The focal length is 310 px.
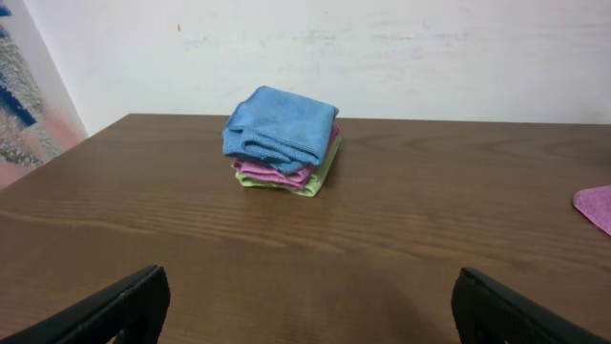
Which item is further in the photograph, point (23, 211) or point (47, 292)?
point (23, 211)

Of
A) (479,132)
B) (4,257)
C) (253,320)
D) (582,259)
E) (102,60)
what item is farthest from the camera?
(102,60)

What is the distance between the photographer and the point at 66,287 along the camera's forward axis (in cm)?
30.2

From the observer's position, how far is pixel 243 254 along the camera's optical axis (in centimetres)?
32.6

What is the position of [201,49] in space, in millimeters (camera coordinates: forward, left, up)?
(654, 224, 261)

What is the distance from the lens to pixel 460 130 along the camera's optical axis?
1.801ft

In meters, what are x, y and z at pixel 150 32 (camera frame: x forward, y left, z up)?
(0.656, 0.336, 0.300)

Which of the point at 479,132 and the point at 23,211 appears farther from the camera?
the point at 479,132

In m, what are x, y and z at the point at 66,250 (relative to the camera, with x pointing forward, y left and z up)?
(0.344, 0.271, -0.088)

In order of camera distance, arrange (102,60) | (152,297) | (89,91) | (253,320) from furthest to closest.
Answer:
(89,91)
(102,60)
(253,320)
(152,297)

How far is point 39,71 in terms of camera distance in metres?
0.706

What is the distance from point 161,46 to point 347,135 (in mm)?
453

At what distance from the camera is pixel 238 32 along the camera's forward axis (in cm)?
62.1

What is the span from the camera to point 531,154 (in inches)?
18.38

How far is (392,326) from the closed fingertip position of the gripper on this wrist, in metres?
0.195

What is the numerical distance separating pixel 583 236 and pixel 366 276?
238 millimetres

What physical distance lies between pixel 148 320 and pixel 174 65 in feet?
2.318

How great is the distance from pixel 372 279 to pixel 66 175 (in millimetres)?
496

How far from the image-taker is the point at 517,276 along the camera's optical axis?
28.4cm

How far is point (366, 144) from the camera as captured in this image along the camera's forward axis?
20.43 inches

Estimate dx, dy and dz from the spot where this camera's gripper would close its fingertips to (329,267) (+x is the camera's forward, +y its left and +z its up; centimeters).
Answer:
(21.2, -2.3, -6.0)

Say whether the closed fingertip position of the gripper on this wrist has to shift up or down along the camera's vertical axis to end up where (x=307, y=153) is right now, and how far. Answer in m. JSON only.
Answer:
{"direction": "up", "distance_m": 0.056}

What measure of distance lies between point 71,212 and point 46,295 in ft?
0.464

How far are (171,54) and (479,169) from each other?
2.111 ft

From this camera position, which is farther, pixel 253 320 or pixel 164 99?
pixel 164 99

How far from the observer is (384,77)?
1.988 feet

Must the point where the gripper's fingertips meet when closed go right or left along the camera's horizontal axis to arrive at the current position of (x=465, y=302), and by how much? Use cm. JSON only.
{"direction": "right", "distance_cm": 4.6}
